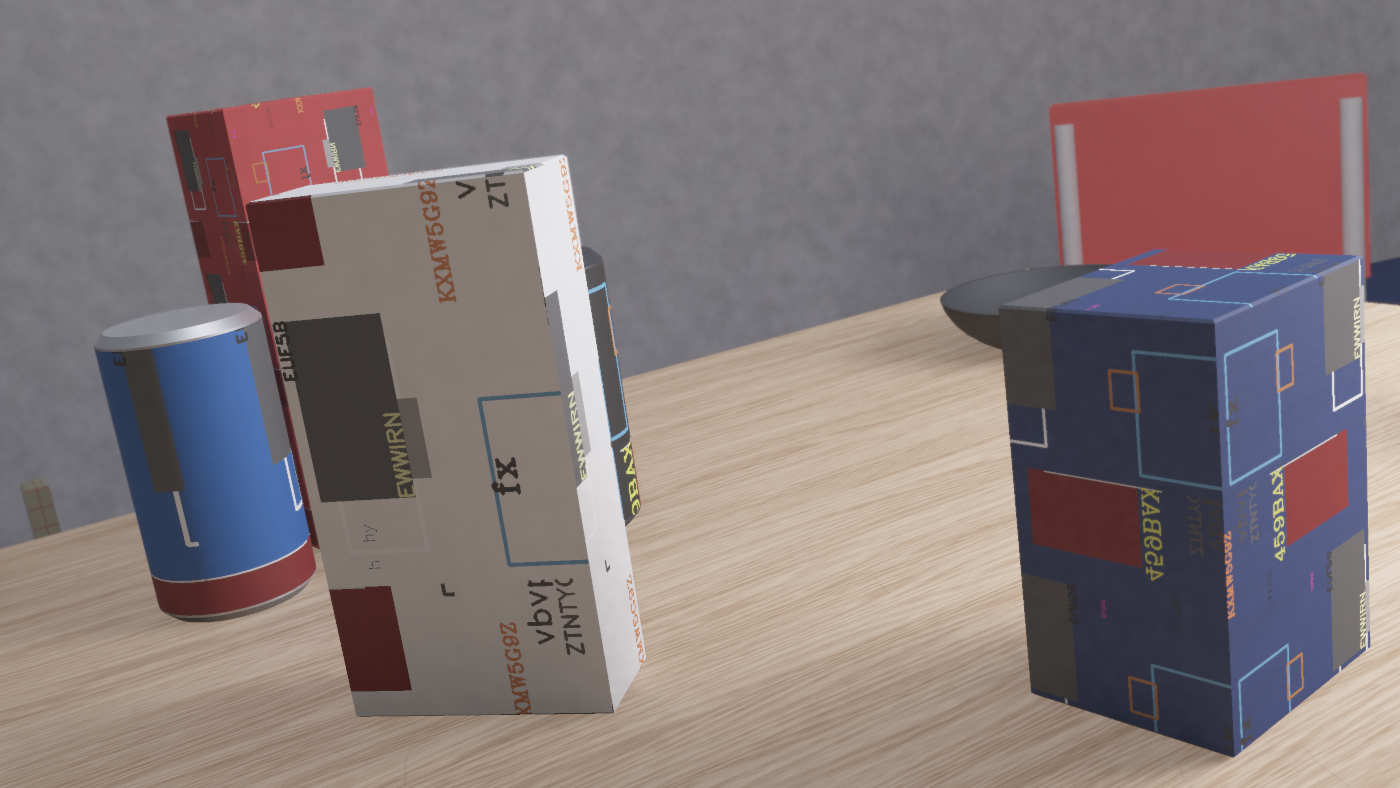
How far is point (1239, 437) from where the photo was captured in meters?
0.362

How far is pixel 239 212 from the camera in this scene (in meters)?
0.616

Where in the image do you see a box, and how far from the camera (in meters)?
[454, 438], 0.438 meters

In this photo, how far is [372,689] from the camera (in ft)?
1.545

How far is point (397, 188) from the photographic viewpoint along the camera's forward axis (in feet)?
1.375

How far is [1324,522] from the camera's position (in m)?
0.398

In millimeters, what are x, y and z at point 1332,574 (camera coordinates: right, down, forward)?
(181, 52, 404)

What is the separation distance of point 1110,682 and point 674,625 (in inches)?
6.63

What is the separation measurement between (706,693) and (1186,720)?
15.0 cm

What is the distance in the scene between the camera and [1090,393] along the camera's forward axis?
382mm

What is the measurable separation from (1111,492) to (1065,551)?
2.6 cm

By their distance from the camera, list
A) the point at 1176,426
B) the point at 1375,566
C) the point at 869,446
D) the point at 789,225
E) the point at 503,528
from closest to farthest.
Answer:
the point at 1176,426 < the point at 503,528 < the point at 1375,566 < the point at 869,446 < the point at 789,225

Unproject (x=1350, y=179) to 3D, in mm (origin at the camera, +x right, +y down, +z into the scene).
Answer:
(876, -289, 1899)

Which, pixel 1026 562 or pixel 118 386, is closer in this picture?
pixel 1026 562

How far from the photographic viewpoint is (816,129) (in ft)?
12.662

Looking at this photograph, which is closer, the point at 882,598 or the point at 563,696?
the point at 563,696

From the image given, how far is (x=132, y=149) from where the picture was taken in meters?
3.313

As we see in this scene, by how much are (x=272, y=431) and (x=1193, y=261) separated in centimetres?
36.6
